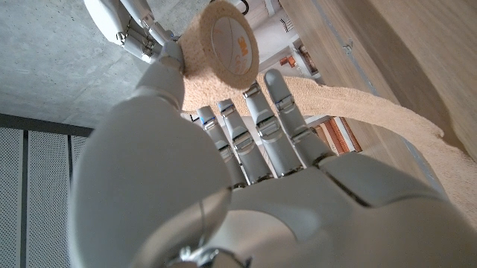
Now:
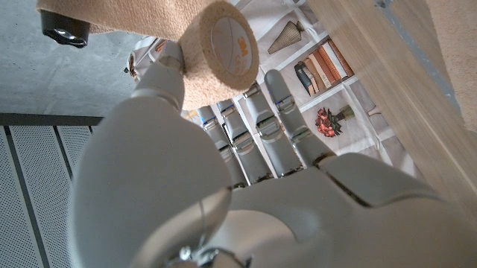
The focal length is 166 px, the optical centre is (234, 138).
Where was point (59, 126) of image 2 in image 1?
[72, 136]
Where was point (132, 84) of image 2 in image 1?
hidden
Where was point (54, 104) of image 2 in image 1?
[74, 115]
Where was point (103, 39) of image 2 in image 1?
[134, 69]
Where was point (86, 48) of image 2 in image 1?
[117, 74]
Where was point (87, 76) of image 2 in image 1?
[111, 96]
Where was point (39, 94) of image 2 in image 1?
[64, 105]
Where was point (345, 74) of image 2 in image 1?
[352, 149]
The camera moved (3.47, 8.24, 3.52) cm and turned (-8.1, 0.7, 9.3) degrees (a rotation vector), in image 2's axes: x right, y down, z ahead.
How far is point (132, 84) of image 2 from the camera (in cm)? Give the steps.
Match in image 1: hidden, so can't triangulate
Estimated depth ≈ 128.1 cm
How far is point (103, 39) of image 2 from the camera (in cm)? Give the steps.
Match in image 1: (134, 69)
Lens distortion: small, but non-square pixels can throw off triangulation
Estimated depth ≈ 91.3 cm
